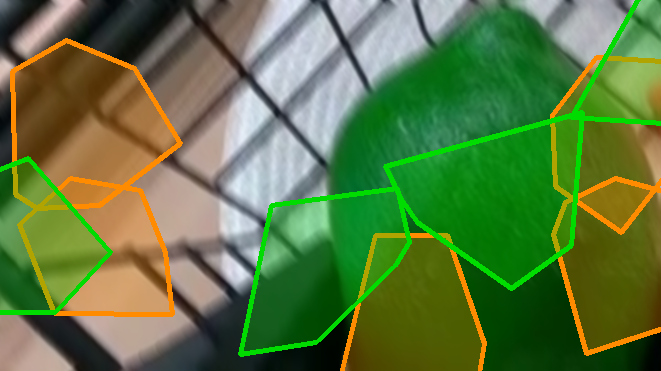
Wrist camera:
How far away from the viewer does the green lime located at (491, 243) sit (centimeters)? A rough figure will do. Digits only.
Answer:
8
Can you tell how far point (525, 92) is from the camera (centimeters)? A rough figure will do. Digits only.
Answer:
8
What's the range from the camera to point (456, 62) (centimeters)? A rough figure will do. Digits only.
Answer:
9
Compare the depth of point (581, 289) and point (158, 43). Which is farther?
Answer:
point (158, 43)
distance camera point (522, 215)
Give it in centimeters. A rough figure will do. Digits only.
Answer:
8
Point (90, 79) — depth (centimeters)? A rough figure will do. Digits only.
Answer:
25
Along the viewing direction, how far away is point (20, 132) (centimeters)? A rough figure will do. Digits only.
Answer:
24
